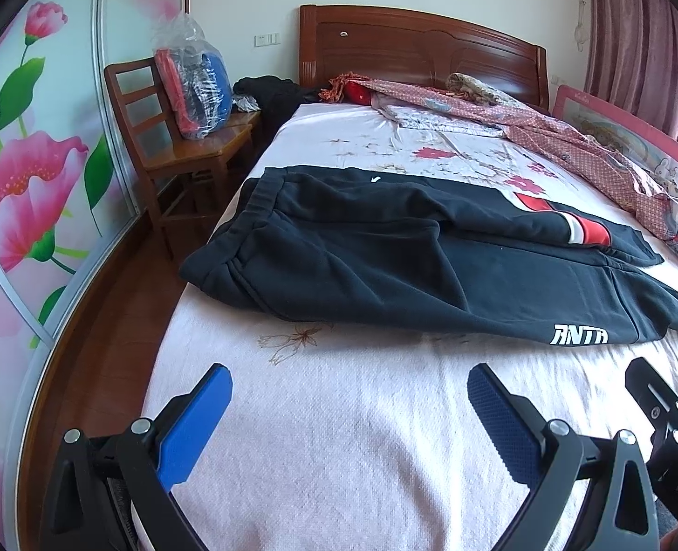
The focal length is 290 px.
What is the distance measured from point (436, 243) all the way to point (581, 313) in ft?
0.659

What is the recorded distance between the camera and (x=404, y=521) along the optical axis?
0.127 metres

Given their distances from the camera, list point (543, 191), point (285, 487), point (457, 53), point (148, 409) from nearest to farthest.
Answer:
point (285, 487), point (148, 409), point (543, 191), point (457, 53)

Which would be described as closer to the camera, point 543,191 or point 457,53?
point 543,191

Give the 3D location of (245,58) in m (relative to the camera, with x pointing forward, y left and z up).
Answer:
(1.413, 0.625, 1.433)

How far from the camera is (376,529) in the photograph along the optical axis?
124mm

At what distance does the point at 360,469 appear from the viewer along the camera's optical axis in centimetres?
15.7

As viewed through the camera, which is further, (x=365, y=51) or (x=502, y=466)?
(x=365, y=51)

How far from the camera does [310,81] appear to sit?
145.3 centimetres

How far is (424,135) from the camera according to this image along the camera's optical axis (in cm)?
78.0

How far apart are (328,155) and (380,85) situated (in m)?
0.863

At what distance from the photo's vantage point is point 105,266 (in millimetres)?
938

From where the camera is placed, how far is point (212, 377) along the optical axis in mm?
98

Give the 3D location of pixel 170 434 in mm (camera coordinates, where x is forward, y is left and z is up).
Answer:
(63, 50, -45)

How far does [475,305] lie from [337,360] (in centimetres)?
14.4

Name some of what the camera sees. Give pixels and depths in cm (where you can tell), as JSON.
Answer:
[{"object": "bed", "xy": [348, 441], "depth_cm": 17.3}, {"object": "wooden headboard", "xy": [419, 44]}, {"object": "wooden chair", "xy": [176, 143], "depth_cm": 97.5}]

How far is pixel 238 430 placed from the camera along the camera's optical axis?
6.93 inches

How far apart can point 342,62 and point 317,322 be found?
179.2cm
